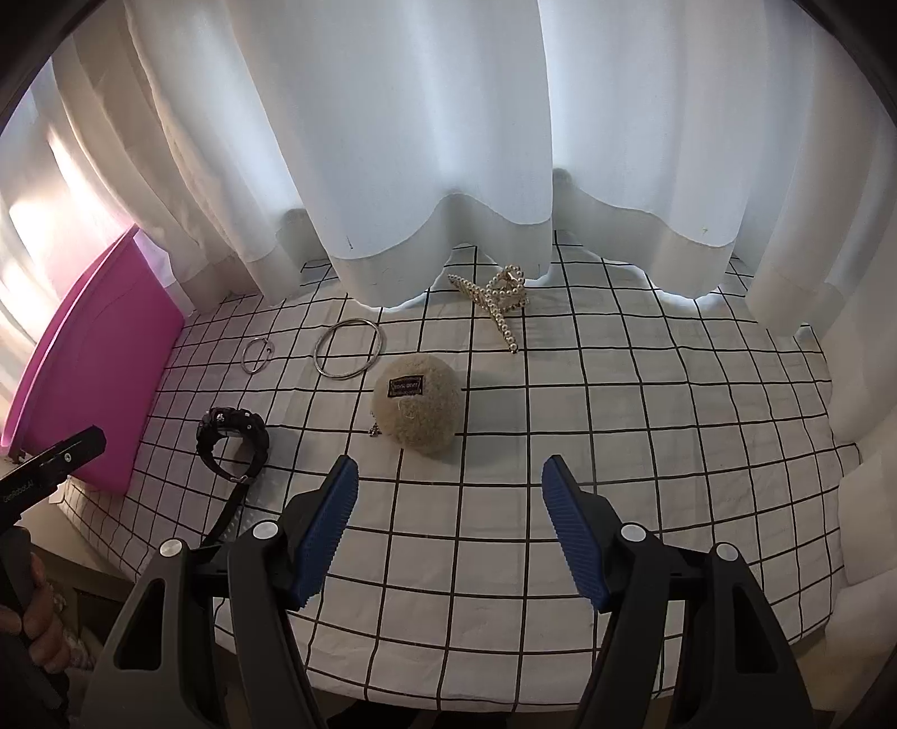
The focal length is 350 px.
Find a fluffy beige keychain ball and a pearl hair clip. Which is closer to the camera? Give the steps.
Fluffy beige keychain ball: pixel (418, 407), depth ≈ 23.1 cm
Pearl hair clip: pixel (496, 298), depth ≈ 29.6 cm
Comparison: 23.1 < 29.6
Closer: fluffy beige keychain ball
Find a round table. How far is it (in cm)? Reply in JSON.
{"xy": [505, 589], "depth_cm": 19.2}
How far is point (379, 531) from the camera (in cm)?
22.7
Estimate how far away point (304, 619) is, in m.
0.191
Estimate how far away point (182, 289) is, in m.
0.383
